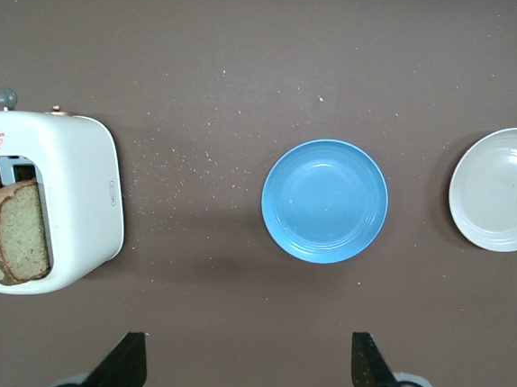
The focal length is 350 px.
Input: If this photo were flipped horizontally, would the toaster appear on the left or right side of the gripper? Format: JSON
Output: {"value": "right"}
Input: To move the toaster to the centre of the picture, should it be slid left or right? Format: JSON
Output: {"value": "right"}
